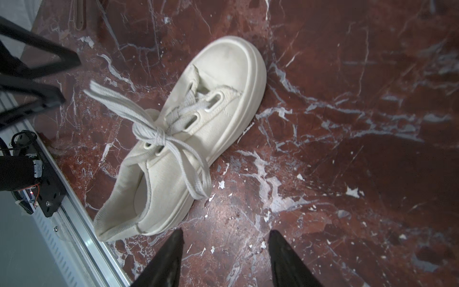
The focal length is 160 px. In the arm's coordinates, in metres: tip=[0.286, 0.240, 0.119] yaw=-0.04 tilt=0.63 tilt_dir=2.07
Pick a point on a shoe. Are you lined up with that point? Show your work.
Shoe: at (184, 135)
Going straight down, the gripper lands at: (254, 194)
Offset right in the picture ~ -0.059 m
Offset up in the picture ~ 0.063 m
Picture right, in the arm's axes = (cos(yaw), sin(yaw)) = (cos(-0.04), sin(-0.04)) = (0.999, -0.040)
Picture up, in the arm's axes = (-sin(yaw), cos(yaw)) = (0.040, 0.999)
Move = offset right * picture right + offset up * picture up = -0.059 * (0.999, -0.040) + 0.063 * (0.040, 0.999) = (-0.056, 0.065) m
Target = tip + move = (0.286, 0.240) + (-0.056, 0.065) = (0.230, 0.305) m
Distance to move = sqrt((-0.056)**2 + 0.065**2) = 0.086 m
Lined up (within 0.02 m)? 0.086 >= 0.02, so no
